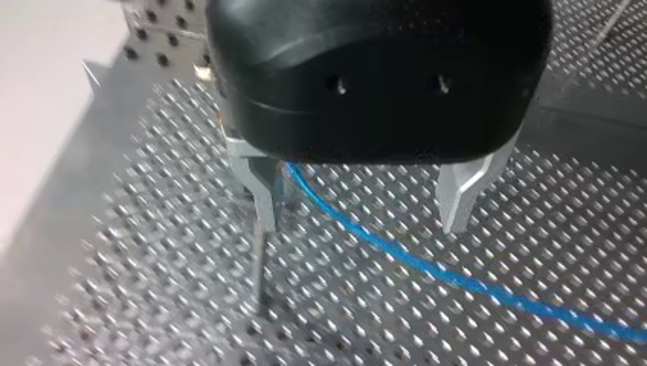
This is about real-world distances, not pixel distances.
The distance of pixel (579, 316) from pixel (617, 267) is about 0.067m.
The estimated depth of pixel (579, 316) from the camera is 0.347m.
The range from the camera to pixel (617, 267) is 0.380m.
